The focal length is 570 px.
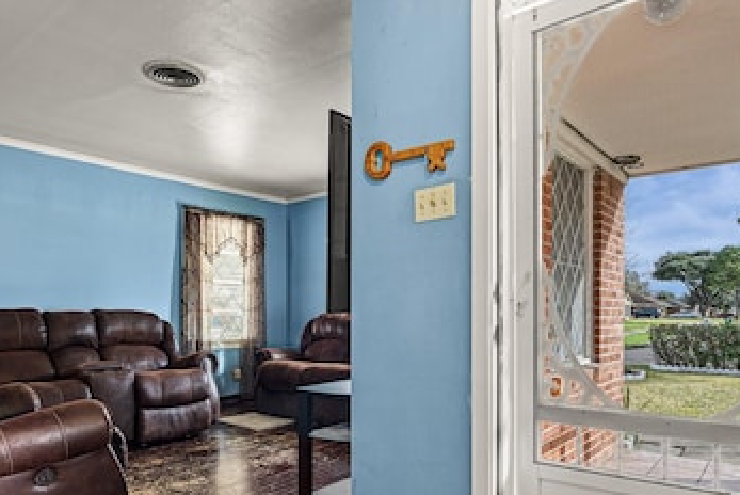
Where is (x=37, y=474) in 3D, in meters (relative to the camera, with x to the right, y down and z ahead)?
(-1.23, 0.84, 2.01)

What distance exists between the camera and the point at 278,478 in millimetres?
3328

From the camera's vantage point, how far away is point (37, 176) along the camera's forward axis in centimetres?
497

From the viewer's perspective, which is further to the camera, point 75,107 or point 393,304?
point 75,107

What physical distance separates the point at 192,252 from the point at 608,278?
4.99 meters

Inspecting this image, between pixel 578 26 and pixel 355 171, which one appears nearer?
pixel 578 26

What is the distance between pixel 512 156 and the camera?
1.88 metres

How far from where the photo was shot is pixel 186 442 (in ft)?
14.2

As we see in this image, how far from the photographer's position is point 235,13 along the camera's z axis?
2.83m

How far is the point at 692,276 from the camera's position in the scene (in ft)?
5.21

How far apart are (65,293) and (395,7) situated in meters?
4.27

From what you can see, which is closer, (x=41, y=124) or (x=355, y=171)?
(x=355, y=171)

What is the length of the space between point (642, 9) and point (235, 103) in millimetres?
2860

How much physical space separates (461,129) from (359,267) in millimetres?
639

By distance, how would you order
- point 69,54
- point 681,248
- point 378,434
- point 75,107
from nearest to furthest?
point 681,248 → point 378,434 → point 69,54 → point 75,107

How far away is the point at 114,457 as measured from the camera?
7.36 feet

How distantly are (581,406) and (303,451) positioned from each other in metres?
1.59

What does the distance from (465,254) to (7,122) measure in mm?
4071

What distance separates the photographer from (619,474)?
1.61 metres

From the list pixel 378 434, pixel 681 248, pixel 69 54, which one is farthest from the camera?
pixel 69 54

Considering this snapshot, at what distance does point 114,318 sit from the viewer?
16.6 ft

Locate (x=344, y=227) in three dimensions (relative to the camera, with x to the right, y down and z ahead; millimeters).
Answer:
(-107, -72, 2322)

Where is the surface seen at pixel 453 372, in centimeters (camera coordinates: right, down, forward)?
(28, 42, 189)
